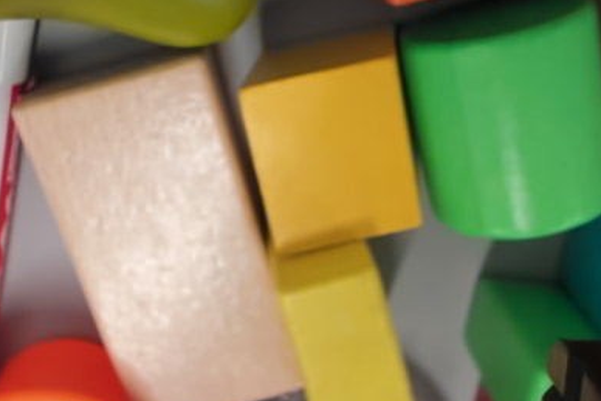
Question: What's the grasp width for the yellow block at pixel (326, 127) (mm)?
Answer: 33 millimeters

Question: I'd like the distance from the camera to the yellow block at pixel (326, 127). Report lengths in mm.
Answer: 165 millimeters

